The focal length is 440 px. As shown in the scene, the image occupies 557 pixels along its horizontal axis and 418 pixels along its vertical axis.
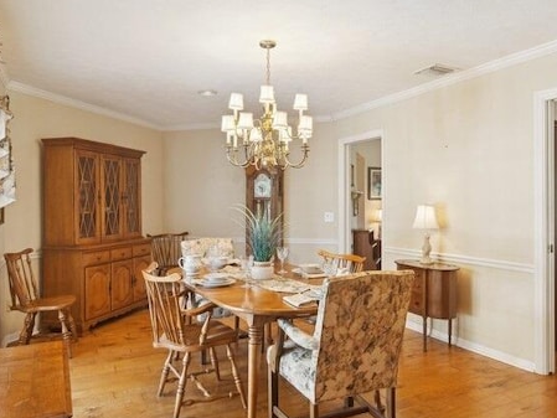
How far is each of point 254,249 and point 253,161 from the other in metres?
1.03

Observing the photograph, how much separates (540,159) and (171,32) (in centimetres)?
289

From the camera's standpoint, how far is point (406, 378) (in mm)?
3280

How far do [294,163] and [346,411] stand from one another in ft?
13.4

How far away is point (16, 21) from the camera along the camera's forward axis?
2906 millimetres

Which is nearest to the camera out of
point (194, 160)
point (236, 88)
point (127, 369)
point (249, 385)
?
point (249, 385)

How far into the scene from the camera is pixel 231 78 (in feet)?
13.6

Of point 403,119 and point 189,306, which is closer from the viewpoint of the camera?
point 189,306

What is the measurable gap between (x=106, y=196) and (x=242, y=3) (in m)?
3.09

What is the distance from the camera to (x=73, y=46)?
10.9 ft

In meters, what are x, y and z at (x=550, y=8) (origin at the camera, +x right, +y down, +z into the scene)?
(1.66, -1.22, 2.65)

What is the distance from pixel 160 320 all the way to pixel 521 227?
9.37 ft

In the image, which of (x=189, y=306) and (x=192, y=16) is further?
(x=189, y=306)

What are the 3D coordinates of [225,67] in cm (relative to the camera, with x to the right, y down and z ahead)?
(-46, -122, 381)

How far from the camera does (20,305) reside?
3.78 m

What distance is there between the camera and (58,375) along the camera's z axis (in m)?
1.43

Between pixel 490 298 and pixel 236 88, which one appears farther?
pixel 236 88

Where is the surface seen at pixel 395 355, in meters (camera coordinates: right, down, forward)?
(0.62, 0.78, 2.29)

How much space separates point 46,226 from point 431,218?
3.85m

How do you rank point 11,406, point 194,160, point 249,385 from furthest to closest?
1. point 194,160
2. point 249,385
3. point 11,406

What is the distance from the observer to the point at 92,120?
5.30m

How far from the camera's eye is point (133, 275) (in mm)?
5246

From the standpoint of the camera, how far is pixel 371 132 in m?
5.16
